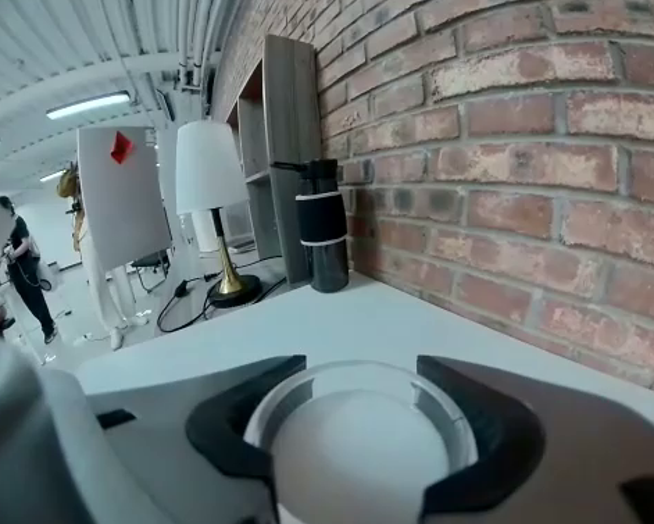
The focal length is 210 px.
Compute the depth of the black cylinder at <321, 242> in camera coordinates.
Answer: Looks like 37.6 centimetres.
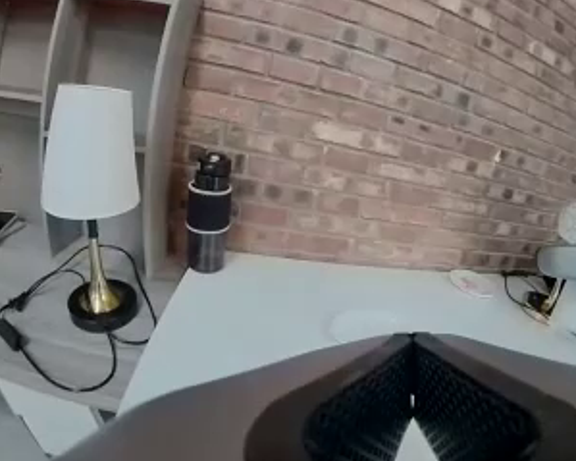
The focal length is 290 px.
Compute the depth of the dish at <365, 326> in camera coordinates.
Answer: Looks like 57.6 centimetres.
